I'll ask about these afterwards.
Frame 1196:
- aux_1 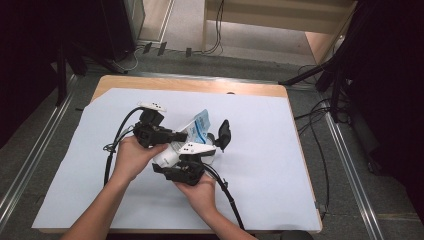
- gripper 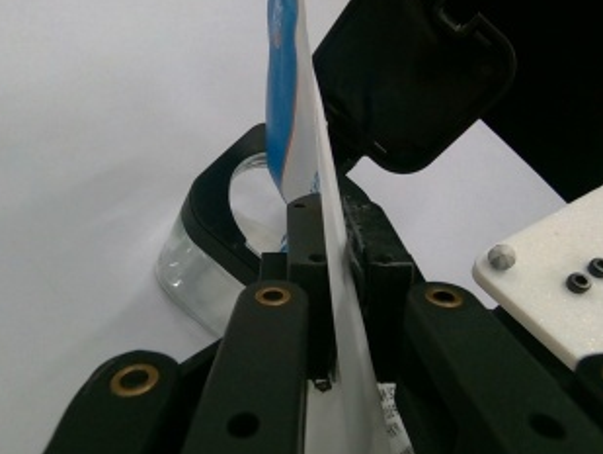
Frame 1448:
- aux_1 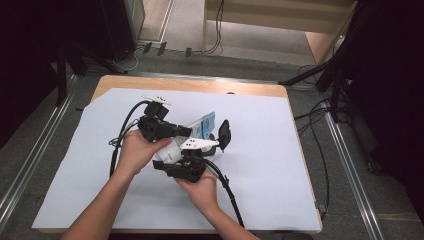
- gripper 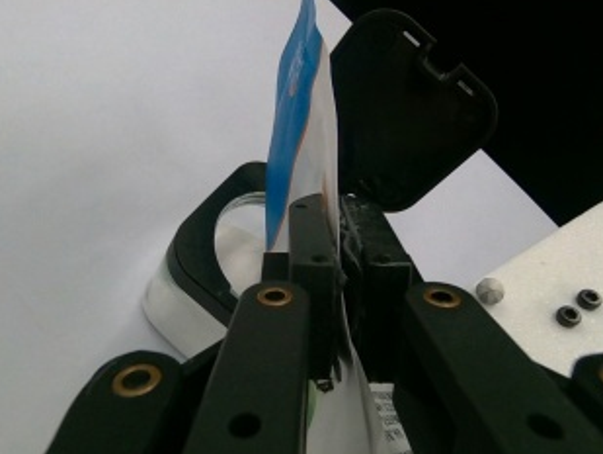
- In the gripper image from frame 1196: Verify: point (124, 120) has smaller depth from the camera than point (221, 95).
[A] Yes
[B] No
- A
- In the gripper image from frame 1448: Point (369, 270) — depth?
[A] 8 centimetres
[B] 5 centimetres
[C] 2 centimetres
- A
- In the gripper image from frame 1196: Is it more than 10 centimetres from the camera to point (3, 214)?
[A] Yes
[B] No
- A
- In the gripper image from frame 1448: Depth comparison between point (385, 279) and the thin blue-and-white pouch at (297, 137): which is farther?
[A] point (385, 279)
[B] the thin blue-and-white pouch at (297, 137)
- B
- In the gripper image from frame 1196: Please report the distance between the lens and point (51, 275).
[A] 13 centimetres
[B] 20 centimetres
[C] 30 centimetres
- B
